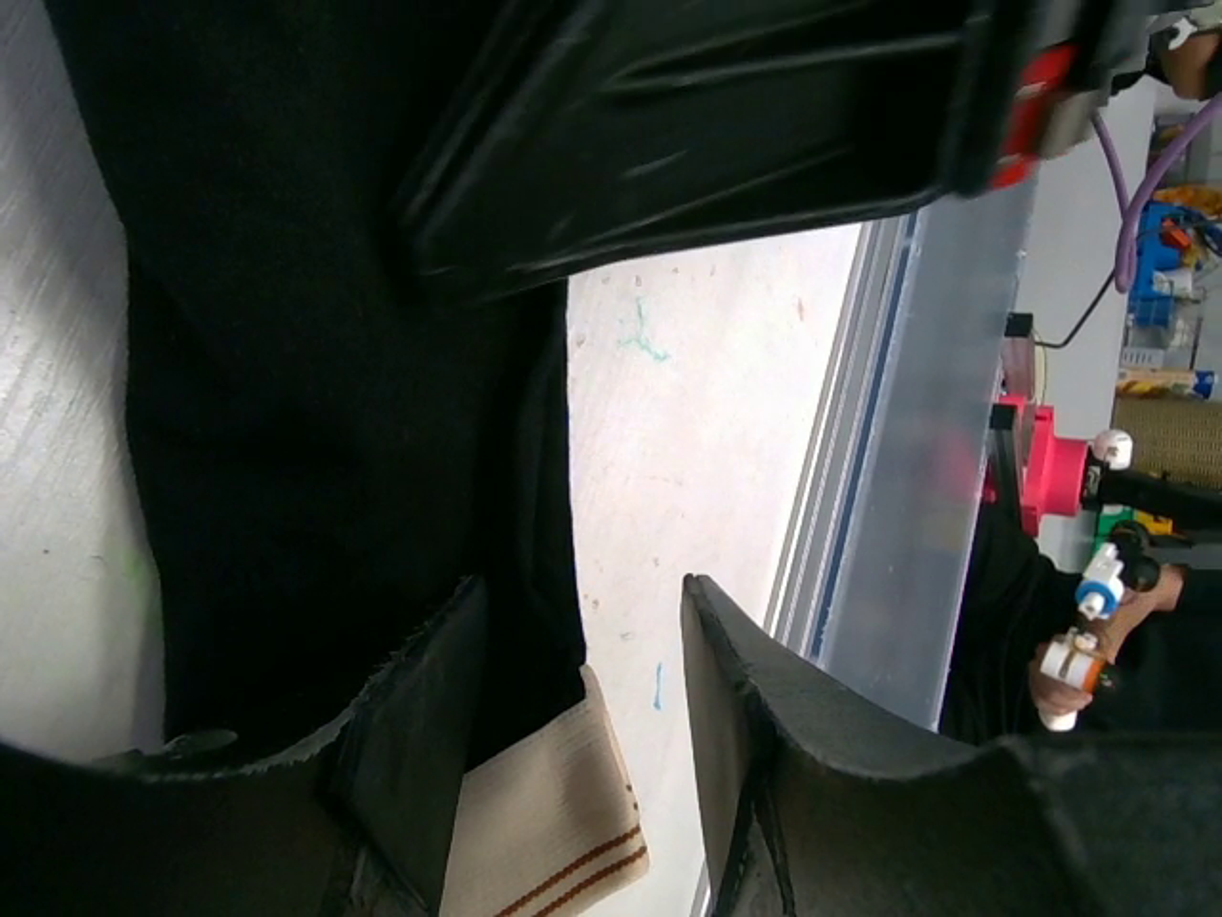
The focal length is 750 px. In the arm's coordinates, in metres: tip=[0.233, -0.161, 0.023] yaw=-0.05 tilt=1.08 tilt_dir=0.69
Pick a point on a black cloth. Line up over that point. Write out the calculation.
Black cloth: at (350, 447)
Where the gripper would land: (538, 575)
Error right in the picture ≈ -0.042 m
Error up in the picture ≈ 0.032 m
Picture right, in the arm's axes = (cos(yaw), sin(yaw)) = (cos(-0.05), sin(-0.05)) = (0.999, -0.050)
Picture up, in the arm's axes = (-sin(yaw), cos(yaw)) = (0.050, 0.999)
Move = error right × picture right + error up × picture up = -0.042 × (0.999, -0.050) + 0.032 × (0.050, 0.999) = (-0.040, 0.034) m
Target = tip + move = (0.233, -0.161) + (-0.040, 0.034) = (0.193, -0.127) m
Distance to move = √((-0.040)² + 0.034²) = 0.052 m
Lined up before moving (within 0.02 m)? 0.052 ≥ 0.02, so no
